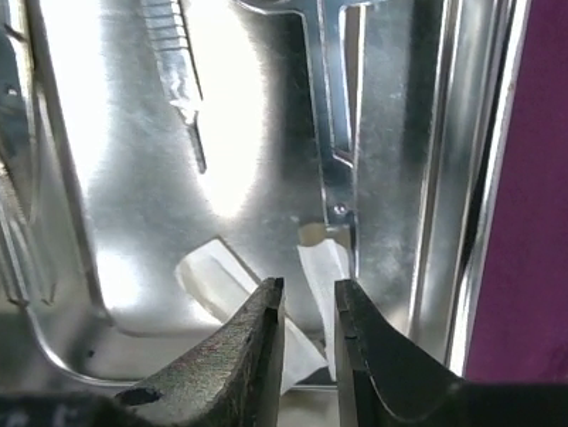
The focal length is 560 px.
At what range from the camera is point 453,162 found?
167mm

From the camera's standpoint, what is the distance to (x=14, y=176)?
0.185m

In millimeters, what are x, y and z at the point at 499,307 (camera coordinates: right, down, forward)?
(78, 34, 196)

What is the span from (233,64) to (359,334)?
9.3cm

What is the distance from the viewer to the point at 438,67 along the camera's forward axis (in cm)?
15.8

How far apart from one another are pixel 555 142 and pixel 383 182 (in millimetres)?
54

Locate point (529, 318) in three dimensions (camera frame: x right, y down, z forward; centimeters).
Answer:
(9.0, 3.9, 19.8)

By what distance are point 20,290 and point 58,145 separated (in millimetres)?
61

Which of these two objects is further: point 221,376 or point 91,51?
point 91,51

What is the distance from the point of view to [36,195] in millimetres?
188

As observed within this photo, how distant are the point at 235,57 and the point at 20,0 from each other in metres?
0.061

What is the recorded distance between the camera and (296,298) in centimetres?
19.9

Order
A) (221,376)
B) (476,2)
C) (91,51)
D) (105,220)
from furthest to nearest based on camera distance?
(105,220)
(91,51)
(476,2)
(221,376)

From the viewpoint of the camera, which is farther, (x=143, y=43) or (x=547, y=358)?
(x=547, y=358)

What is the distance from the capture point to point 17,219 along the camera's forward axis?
0.630ft

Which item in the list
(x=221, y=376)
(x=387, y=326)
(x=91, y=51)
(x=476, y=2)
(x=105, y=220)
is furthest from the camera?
(x=105, y=220)

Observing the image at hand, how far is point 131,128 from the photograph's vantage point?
0.175 meters

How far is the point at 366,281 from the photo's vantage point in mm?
193

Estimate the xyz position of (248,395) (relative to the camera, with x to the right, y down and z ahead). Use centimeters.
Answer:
(-0.5, 2.7, 8.4)

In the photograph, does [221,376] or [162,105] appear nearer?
[221,376]

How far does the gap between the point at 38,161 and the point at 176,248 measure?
52mm

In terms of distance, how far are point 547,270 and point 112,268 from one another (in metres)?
0.153

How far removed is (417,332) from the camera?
19.9cm
